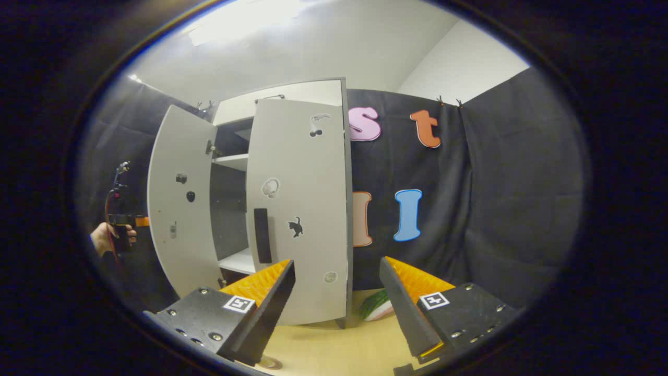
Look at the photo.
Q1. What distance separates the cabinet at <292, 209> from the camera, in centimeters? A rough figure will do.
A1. Seen from the camera, the cabinet at <292, 209> lies at a depth of 43 cm.

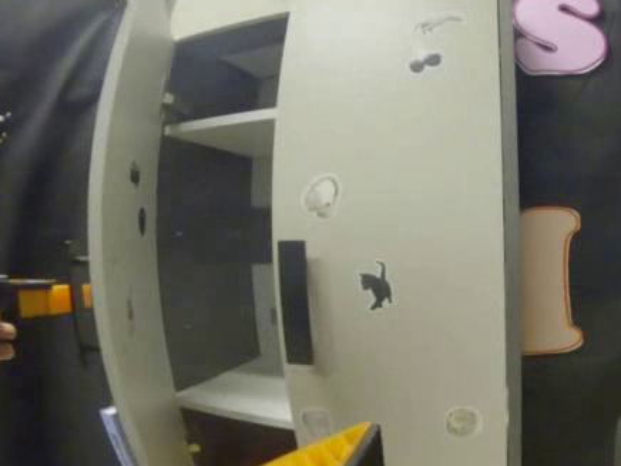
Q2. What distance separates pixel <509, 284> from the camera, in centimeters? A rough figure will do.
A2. Seen from the camera, pixel <509, 284> lies at a depth of 43 cm.

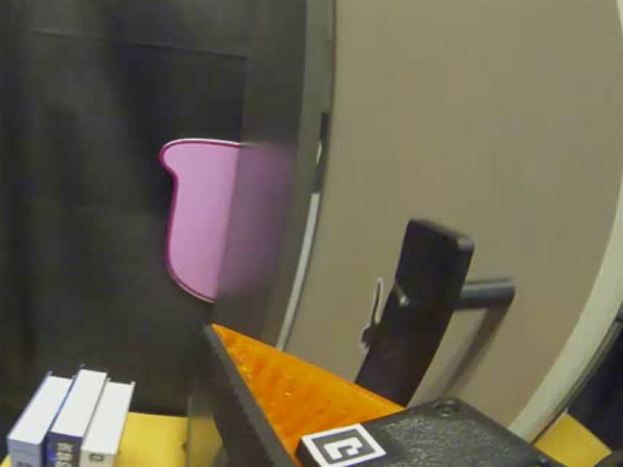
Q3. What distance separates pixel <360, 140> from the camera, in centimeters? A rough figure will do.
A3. Seen from the camera, pixel <360, 140> lies at a depth of 28 cm.

